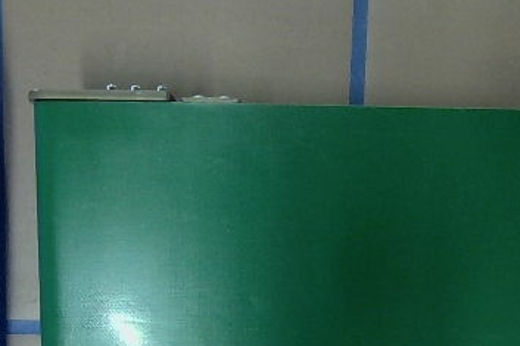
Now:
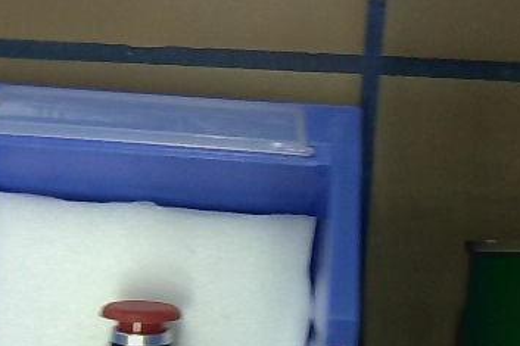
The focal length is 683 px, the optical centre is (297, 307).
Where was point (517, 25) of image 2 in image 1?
out of view
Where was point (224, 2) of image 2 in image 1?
out of view
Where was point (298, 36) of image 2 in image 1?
out of view
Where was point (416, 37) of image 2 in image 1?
out of view
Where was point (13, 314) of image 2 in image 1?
out of view
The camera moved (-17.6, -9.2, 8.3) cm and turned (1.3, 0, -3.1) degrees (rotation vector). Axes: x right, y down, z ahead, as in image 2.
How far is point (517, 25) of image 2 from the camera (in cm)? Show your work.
In image 1: out of view, so can't triangulate
Depth by eye ≈ 36.1 cm
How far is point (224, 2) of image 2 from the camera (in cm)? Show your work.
In image 1: out of view, so can't triangulate
Depth by eye ≈ 35.7 cm
